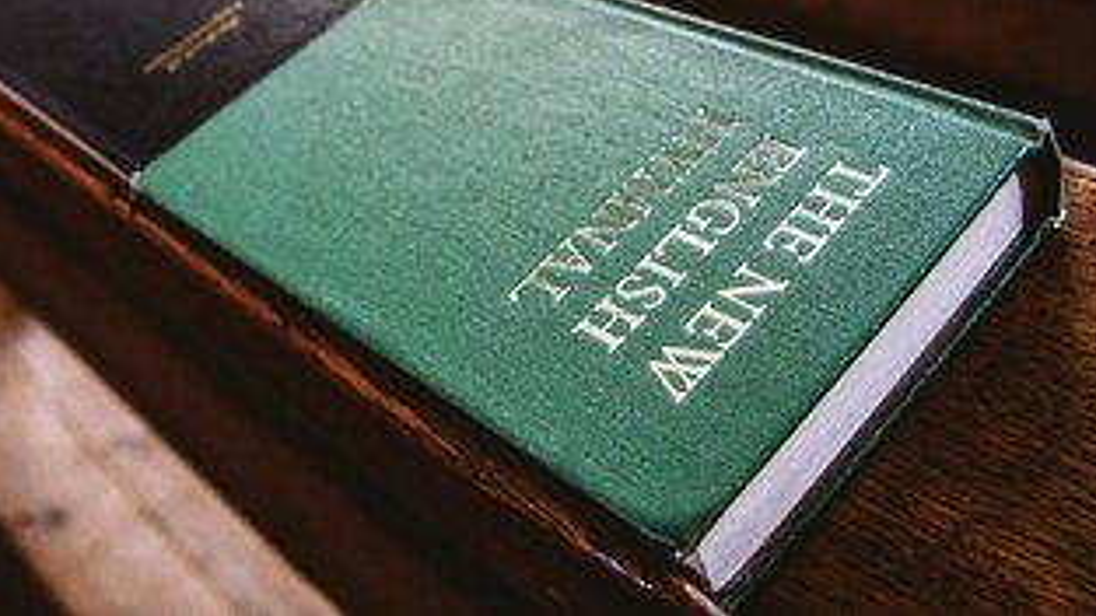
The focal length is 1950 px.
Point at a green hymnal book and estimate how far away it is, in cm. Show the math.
Location: (621, 236)
Edge pixels: (187, 138), (971, 313)
Apparent size = √((971 − 187)² + (313 − 138)²) = 803 px
Physical size ≈ 17.2 cm
Depth = focal length × physical size ÷ apparent size = 1950 × 17.2 ÷ 803 = 41.8 cm
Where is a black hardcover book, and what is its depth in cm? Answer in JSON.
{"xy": [148, 26], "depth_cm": 54.3}
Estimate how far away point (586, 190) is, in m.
0.430
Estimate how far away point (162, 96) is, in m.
0.509
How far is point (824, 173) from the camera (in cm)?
41.6
